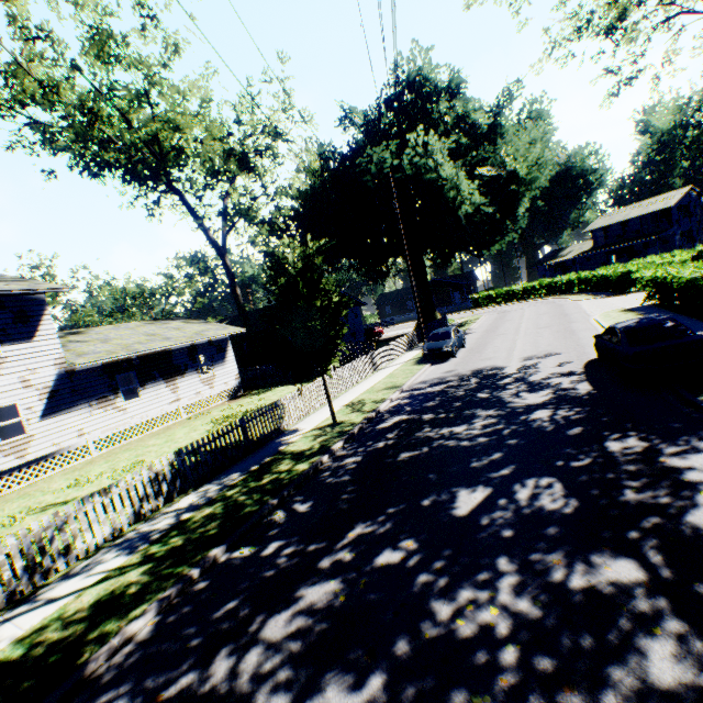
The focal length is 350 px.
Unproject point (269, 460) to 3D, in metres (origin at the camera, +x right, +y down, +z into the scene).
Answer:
(-2.54, 3.40, 10.93)

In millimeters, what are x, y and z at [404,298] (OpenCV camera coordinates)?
(11187, -11187, 73812)

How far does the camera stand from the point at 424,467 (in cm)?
840

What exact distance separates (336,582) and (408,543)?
132cm

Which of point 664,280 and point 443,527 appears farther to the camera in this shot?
point 664,280

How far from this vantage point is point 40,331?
16000 mm

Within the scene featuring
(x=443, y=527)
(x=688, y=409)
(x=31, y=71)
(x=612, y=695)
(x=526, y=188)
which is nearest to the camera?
(x=612, y=695)

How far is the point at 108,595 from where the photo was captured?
6.23 meters

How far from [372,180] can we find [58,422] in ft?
90.9

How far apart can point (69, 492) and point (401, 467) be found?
12328mm

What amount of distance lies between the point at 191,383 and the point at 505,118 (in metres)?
40.2

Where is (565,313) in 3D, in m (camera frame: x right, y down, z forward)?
(17.04, -3.02, 28.03)

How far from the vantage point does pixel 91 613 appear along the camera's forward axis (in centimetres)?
588

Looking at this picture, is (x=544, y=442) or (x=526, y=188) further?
(x=526, y=188)

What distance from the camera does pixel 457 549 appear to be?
550 cm

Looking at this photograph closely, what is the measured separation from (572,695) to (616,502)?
335 cm

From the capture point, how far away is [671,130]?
68.6 metres

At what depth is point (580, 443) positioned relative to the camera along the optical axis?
25.6 ft

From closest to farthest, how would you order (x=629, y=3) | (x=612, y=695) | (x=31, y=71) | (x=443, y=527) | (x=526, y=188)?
(x=612, y=695) < (x=443, y=527) < (x=629, y=3) < (x=31, y=71) < (x=526, y=188)

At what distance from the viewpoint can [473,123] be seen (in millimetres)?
35656

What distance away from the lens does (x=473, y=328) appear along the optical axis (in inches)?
1266

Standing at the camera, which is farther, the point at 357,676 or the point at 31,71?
the point at 31,71

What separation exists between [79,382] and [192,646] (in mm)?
16565
